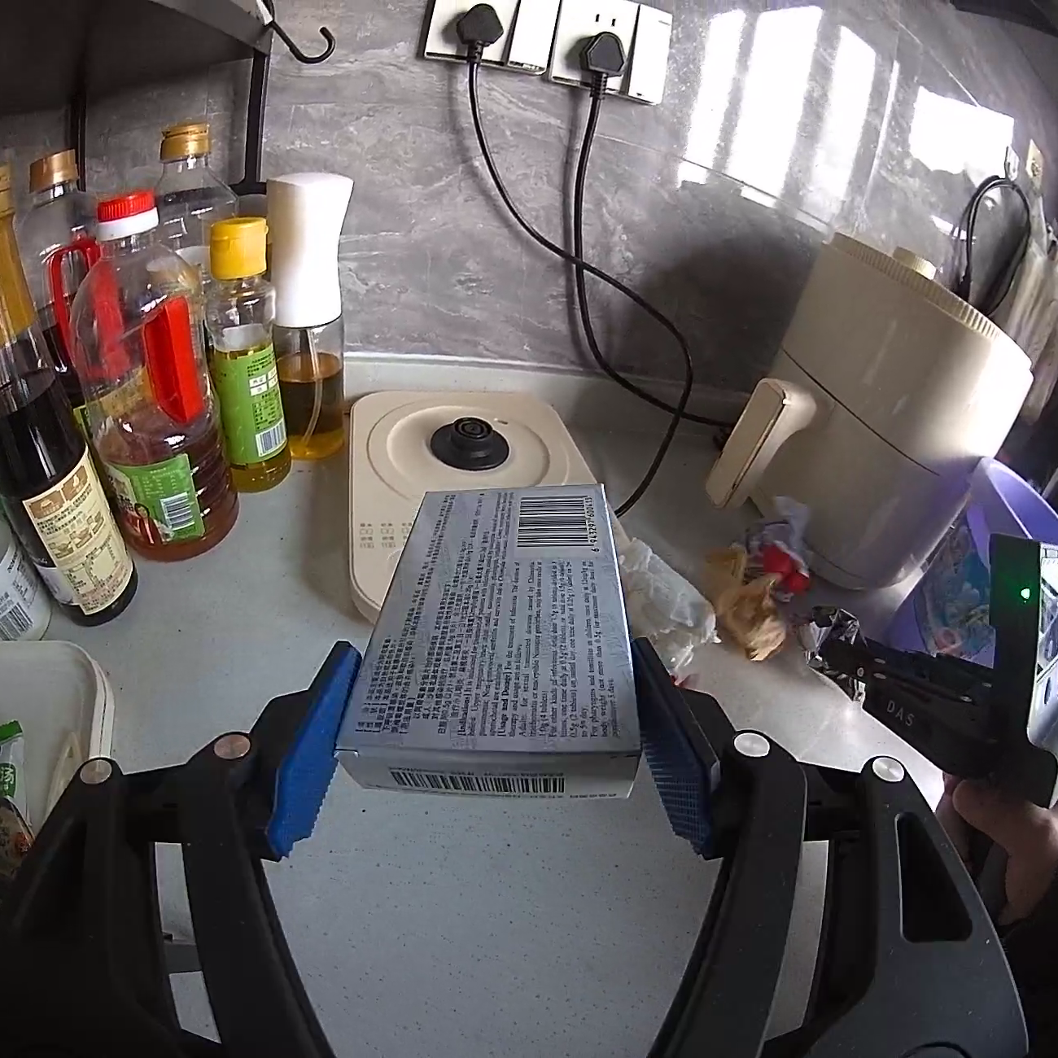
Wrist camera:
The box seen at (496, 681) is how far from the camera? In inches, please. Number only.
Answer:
3.9
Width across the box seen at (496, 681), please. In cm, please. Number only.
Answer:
5.8
